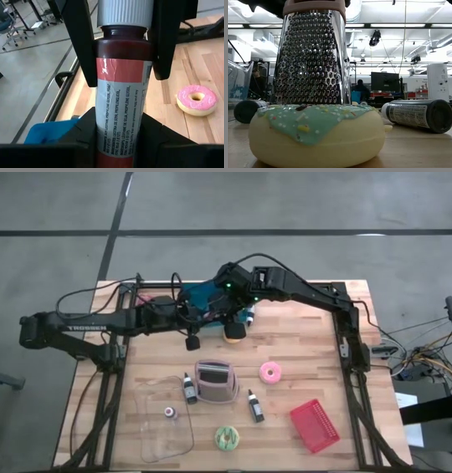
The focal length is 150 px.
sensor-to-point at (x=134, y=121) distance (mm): 71
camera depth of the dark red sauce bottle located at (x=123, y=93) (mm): 66
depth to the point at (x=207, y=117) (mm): 352
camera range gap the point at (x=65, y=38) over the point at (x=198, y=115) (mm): 2796
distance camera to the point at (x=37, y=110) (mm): 1789
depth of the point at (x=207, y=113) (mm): 348
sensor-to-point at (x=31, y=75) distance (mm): 2418
